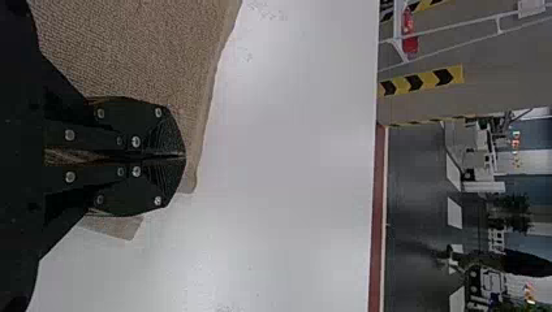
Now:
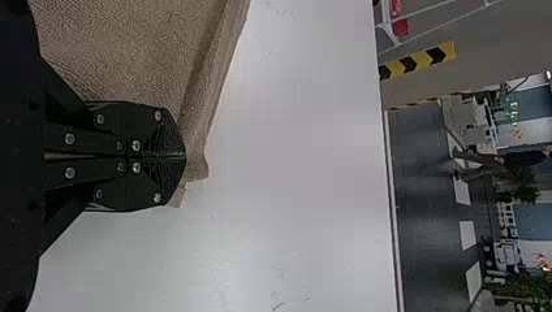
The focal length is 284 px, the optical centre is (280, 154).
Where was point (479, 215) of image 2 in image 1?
[469, 239]
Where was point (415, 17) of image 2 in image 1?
[427, 36]
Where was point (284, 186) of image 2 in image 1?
[246, 214]
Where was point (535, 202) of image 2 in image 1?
[527, 232]
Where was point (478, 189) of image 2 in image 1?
[471, 213]
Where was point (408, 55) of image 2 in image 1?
[414, 73]
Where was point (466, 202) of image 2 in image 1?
[458, 225]
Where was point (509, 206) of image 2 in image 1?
[500, 233]
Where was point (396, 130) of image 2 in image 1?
[395, 147]
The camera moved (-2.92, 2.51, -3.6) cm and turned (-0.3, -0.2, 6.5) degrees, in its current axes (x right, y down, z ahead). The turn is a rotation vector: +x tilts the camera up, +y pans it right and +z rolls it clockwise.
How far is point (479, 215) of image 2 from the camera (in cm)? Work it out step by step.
Same point in image 1: (469, 239)
Lens distortion: small
Without the rotation = (469, 239) rotated by (0.3, 0.2, -6.5) degrees = (479, 216)
Shift in y = 216 − 215 = 1 px, too small to triangulate
Estimated depth ≈ 776.1 cm
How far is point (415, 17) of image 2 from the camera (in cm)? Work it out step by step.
Same point in image 1: (427, 36)
Lens distortion: small
Without the rotation = (427, 36) rotated by (0.3, 0.2, -6.5) degrees = (414, 18)
Shift in x = 414 − 415 = -1 px, too small to triangulate
Estimated depth ≈ 212.8 cm
